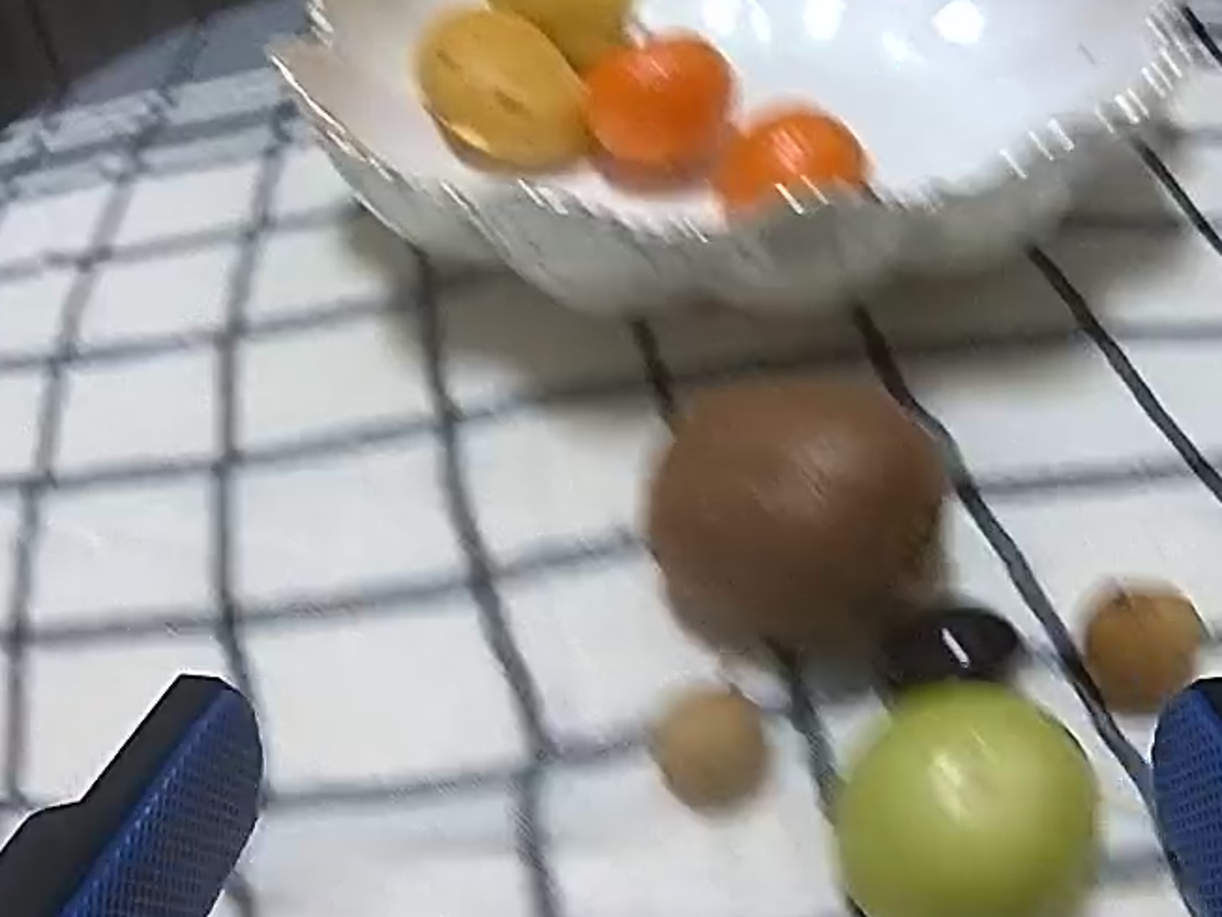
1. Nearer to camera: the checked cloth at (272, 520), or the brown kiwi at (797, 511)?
the brown kiwi
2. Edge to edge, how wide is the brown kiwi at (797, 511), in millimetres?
61 mm
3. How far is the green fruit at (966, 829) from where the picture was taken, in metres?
0.169 m
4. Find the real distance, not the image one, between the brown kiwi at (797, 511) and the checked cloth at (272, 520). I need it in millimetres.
141 mm
